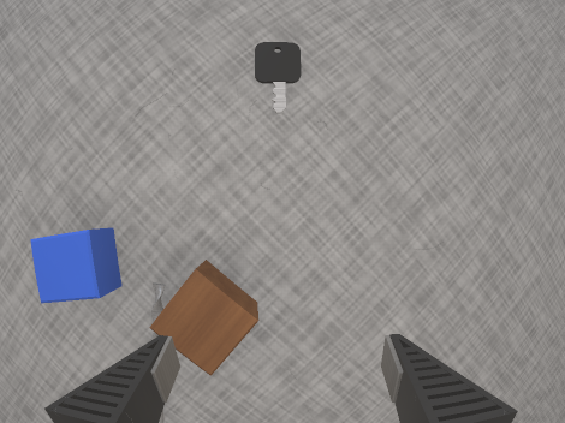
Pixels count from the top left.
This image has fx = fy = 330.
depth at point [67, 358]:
0.16 meters
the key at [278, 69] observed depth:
0.17 meters
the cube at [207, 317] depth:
0.14 meters
